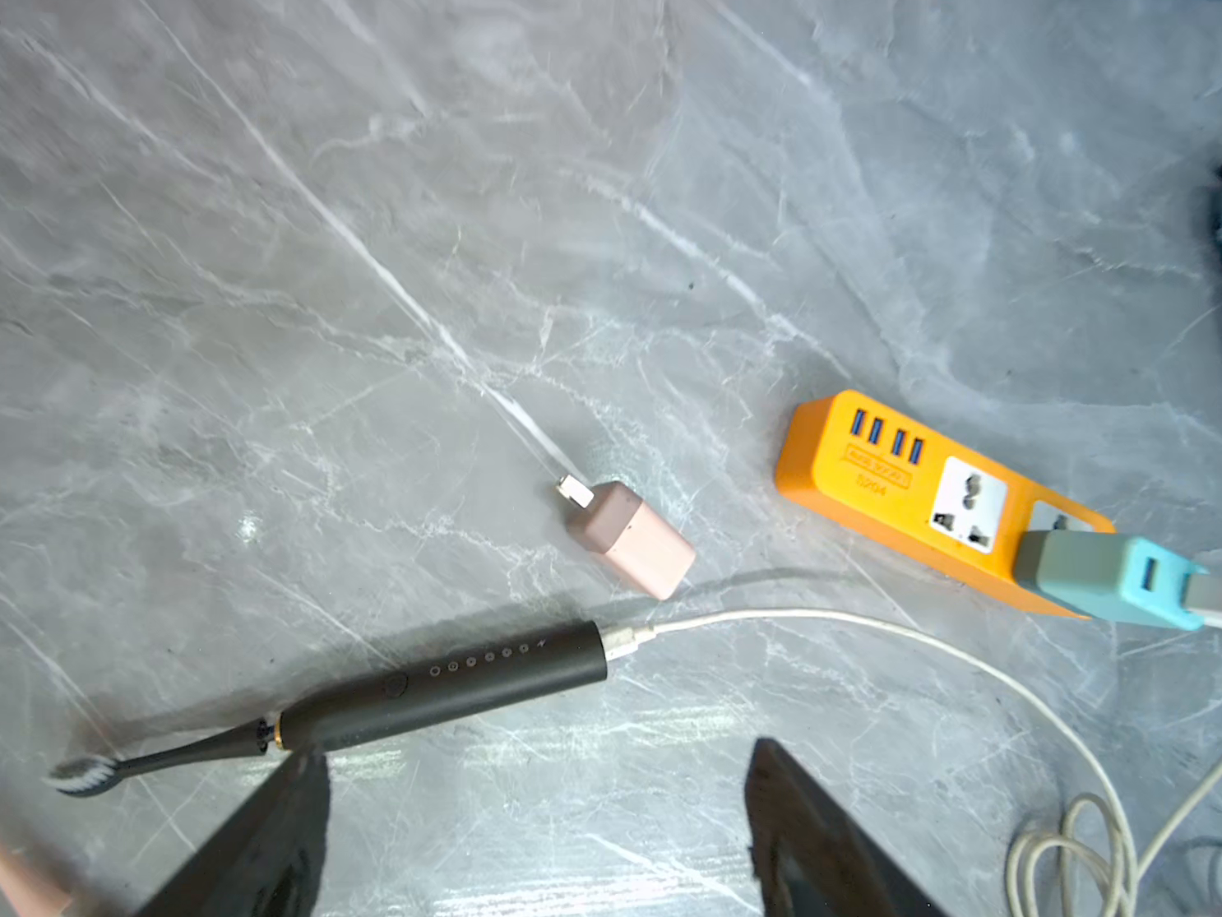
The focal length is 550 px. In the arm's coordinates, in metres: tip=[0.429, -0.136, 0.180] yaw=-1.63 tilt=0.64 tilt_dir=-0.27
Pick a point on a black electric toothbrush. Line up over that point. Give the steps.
Black electric toothbrush: at (453, 685)
Where the gripper would land: (489, 634)
Gap right in the picture ≈ -0.016 m
Gap up in the picture ≈ -0.016 m
Picture right, in the arm's axes = (cos(yaw), sin(yaw)) = (cos(-1.63), sin(-1.63)) = (-0.059, -0.998)
Picture up, in the arm's axes = (-sin(yaw), cos(yaw)) = (0.998, -0.059)
Move = gap right × picture right + gap up × picture up = -0.016 × (-0.059, -0.998) + (-0.016) × (0.998, -0.059) = (-0.015, 0.017) m
Goal = tip + move = (0.429, -0.136) + (-0.015, 0.017) = (0.414, -0.119) m
Distance to move = √((-0.015)² + 0.017²) = 0.023 m
Lined up before the move (within 0.02 m)? 0.023 ≥ 0.02, so no
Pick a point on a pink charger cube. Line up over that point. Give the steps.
Pink charger cube: at (633, 540)
Where the gripper would land: (489, 634)
Gap right in the picture ≈ 0.056 m
Gap up in the picture ≈ 0.038 m
Picture right, in the arm's axes = (cos(yaw), sin(yaw)) = (cos(-1.63), sin(-1.63)) = (-0.059, -0.998)
Picture up, in the arm's axes = (-sin(yaw), cos(yaw)) = (0.998, -0.059)
Move = gap right × picture right + gap up × picture up = 0.056 × (-0.059, -0.998) + 0.038 × (0.998, -0.059) = (0.035, -0.058) m
Goal = tip + move = (0.429, -0.136) + (0.035, -0.058) = (0.464, -0.194) m
Distance to move = √(0.035² + (-0.058)²) = 0.068 m
Lined up before the move (within 0.02 m)? 0.068 ≥ 0.02, so no
